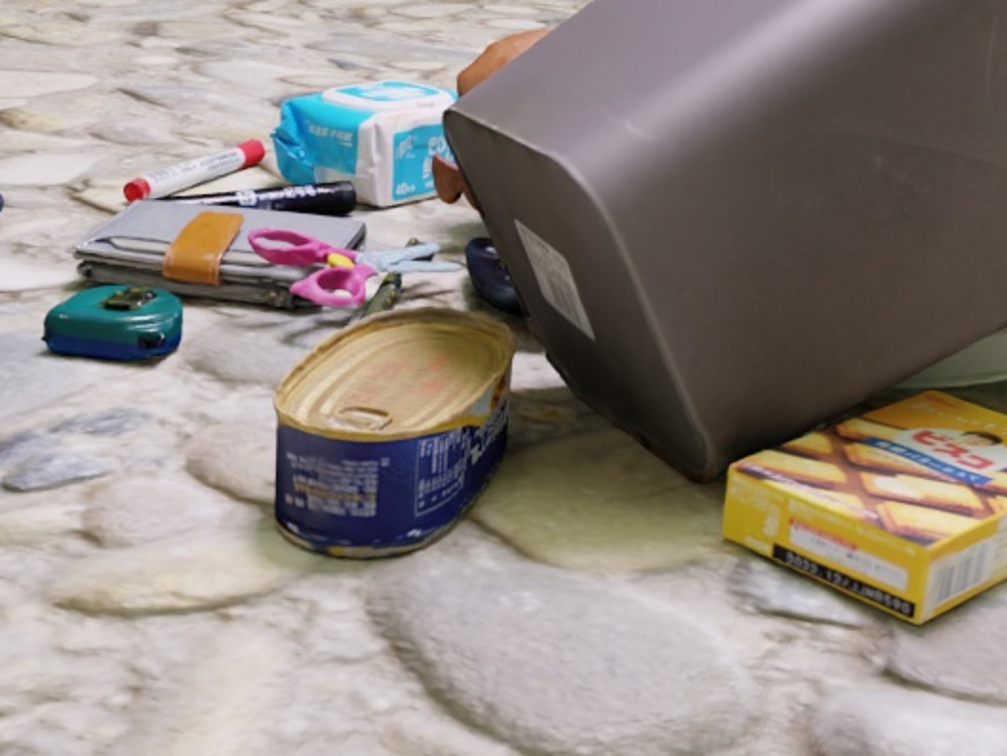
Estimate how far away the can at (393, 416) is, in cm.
66.4
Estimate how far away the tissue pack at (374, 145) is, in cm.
112.1
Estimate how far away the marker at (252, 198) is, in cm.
102.0
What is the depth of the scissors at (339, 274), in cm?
87.6
